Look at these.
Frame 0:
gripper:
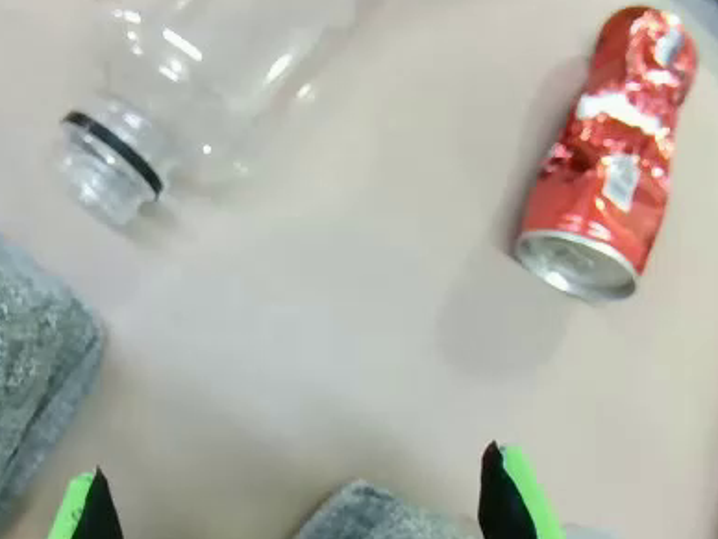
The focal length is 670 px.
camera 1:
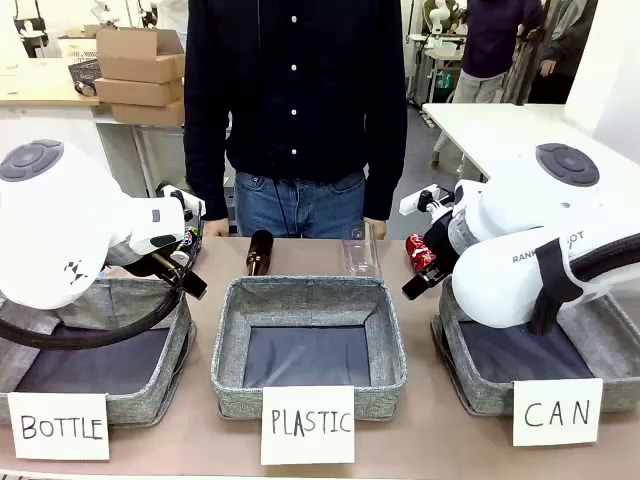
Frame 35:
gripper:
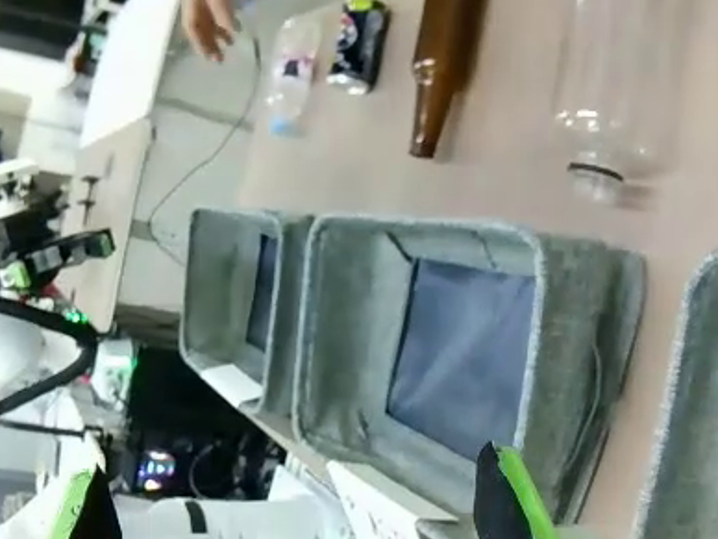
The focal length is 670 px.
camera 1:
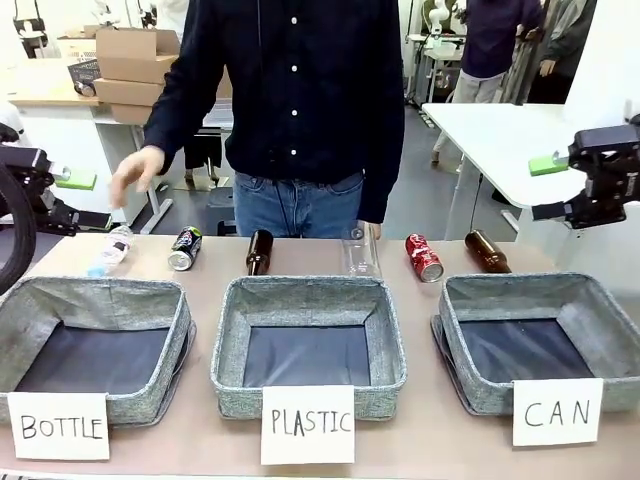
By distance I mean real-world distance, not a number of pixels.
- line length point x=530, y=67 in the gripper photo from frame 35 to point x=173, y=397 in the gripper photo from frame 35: 1.823 m
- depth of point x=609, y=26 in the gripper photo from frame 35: 0.503 m
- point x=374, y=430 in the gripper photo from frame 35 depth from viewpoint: 0.657 m
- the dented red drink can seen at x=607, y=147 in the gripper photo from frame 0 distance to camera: 0.252 m
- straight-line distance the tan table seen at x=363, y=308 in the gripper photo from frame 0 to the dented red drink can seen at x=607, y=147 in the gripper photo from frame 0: 0.116 m
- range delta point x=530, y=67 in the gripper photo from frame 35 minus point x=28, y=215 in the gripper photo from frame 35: -0.135 m
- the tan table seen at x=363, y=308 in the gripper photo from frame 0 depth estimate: 0.260 m
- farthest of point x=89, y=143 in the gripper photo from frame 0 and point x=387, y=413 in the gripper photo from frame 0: point x=387, y=413 in the gripper photo from frame 0
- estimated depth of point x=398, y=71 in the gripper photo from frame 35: 0.756 m
